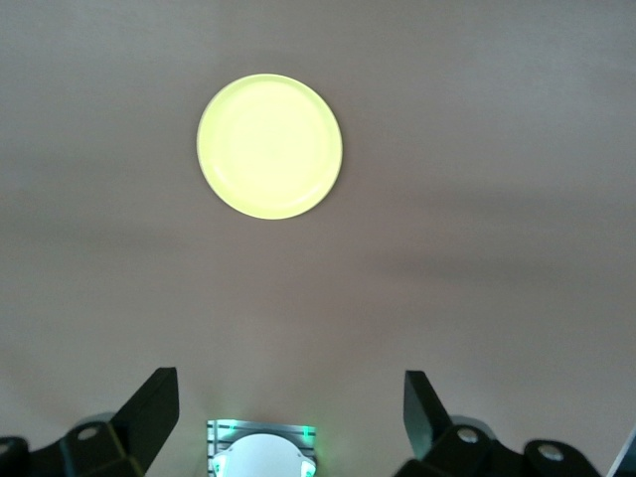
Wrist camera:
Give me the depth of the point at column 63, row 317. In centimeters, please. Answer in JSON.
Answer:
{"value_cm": 60.4}
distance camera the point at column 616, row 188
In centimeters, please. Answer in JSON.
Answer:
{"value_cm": 52.7}
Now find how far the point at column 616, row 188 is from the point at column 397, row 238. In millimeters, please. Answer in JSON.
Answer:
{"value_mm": 308}
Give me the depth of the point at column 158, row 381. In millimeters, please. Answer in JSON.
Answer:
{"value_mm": 134}
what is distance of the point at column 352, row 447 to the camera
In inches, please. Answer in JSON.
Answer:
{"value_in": 27.9}
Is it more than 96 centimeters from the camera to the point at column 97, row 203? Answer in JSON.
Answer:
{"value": false}
